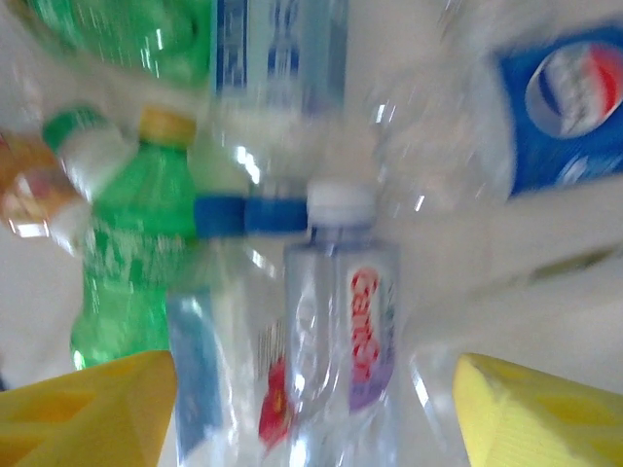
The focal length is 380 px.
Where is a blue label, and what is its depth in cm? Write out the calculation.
Position in the image: (563, 87)
Edges: (559, 39), (574, 183)
Apparent size = √((574 - 559)² + (183 - 39)²) = 145 px
Actual size ≈ 4.8 cm
Distance from the camera = focal length · actual size / apparent size = 380 · 4.8 / 145 = 12.6 cm
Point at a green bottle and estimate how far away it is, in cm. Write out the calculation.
Position in the image: (141, 229)
Edges: (87, 231), (183, 253)
Apparent size = √((183 - 87)² + (253 - 231)²) = 98 px
Actual size ≈ 5.1 cm
Distance from the camera = focal length · actual size / apparent size = 380 · 5.1 / 98 = 19.8 cm
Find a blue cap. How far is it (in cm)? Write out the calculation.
Position in the image: (219, 214)
Edges: (219, 196), (219, 236)
Apparent size = 236 - 196 = 40 px
Actual size ≈ 2.1 cm
Distance from the camera = focal length · actual size / apparent size = 380 · 2.1 / 40 = 19.9 cm
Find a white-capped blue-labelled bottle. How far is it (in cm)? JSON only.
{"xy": [341, 272], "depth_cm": 16.2}
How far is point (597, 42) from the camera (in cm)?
12.0
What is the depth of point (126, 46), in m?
0.195
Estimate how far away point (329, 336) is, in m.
0.165
